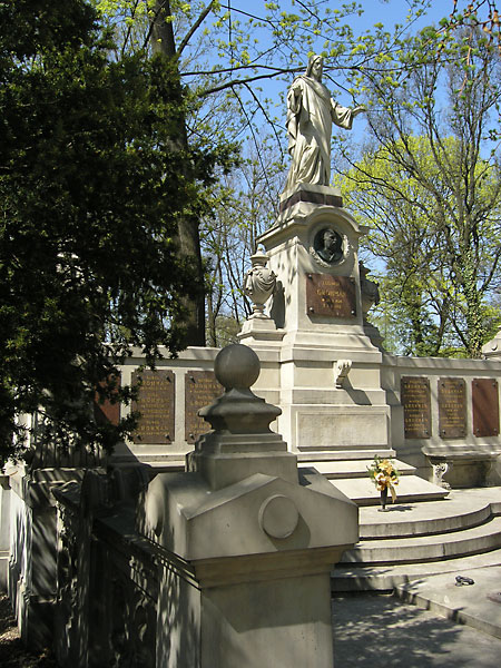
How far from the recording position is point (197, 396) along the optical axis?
10.9 m

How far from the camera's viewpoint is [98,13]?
6.16 metres

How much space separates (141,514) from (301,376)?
25.8ft

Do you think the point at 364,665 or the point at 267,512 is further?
the point at 364,665

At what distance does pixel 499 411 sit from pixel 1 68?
12.4 meters

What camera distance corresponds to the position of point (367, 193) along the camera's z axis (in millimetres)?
26312

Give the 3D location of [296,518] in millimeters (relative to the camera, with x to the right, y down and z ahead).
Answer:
(203, 810, 2809)

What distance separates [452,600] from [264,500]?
4.08 m

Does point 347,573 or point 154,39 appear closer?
point 347,573

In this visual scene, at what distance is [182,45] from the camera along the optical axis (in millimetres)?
14172

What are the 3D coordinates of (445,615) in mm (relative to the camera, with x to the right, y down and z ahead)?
(1754, 2524, 5738)

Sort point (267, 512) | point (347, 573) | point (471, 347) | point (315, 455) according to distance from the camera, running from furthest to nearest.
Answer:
point (471, 347) > point (315, 455) > point (347, 573) > point (267, 512)

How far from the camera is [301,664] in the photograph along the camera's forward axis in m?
2.92

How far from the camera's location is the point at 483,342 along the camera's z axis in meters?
22.3

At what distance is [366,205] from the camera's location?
26.6m

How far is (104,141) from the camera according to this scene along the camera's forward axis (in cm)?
452

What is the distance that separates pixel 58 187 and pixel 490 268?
76.6 feet

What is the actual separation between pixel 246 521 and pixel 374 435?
880cm

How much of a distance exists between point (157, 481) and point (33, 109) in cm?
273

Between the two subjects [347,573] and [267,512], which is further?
[347,573]

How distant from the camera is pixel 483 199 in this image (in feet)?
78.3

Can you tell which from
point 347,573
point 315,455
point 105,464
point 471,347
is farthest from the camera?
point 471,347

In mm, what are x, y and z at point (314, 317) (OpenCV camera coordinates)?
(1152, -290, 11500)
